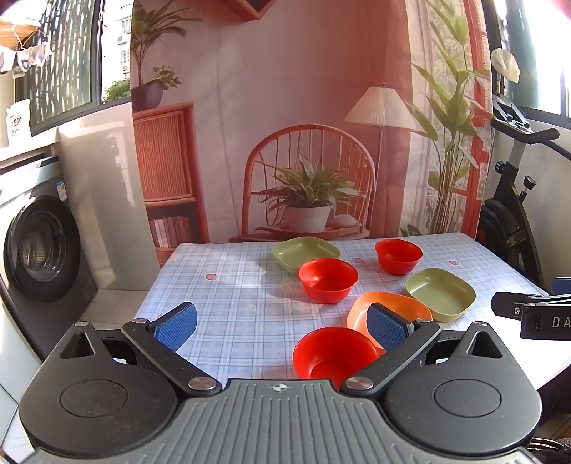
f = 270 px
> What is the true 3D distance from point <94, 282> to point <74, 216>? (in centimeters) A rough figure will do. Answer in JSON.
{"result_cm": 42}
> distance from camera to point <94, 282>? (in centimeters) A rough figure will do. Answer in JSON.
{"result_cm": 132}
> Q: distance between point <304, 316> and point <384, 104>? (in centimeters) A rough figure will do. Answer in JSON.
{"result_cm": 64}
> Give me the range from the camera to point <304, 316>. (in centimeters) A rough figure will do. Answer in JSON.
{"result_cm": 48}
